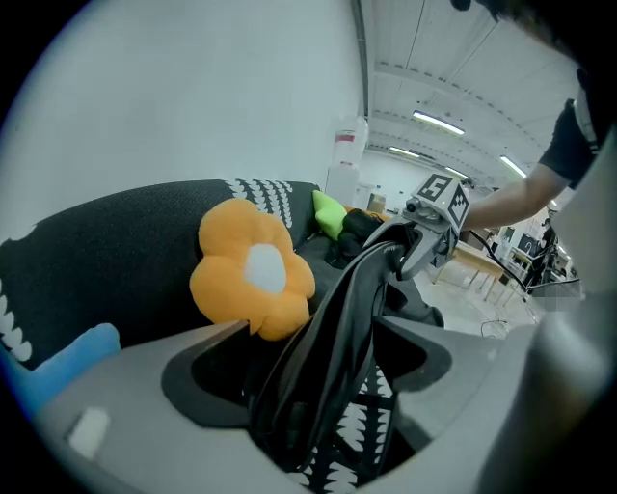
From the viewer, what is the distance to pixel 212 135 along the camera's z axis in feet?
0.767

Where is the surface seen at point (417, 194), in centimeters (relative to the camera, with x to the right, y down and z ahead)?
(19.4, -9.8, 21.8)

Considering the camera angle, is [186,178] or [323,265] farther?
[323,265]

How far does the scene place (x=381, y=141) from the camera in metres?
4.410

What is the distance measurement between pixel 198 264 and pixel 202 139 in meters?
0.256

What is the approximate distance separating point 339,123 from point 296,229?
120.8 centimetres

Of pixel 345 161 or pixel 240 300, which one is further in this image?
pixel 345 161

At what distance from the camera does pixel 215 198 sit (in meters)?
0.249

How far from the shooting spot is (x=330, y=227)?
688mm

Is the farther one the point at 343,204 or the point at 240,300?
the point at 343,204

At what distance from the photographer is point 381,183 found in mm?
5495

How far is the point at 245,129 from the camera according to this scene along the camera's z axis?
30.7 cm

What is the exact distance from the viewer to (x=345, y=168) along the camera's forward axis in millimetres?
1163

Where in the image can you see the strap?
(338, 329)

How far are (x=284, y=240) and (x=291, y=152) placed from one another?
17.33 inches

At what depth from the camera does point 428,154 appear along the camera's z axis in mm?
3934

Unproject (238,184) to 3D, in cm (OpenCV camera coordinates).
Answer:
(-17.1, -15.4, 31.4)

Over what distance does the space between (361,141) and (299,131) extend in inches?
32.58
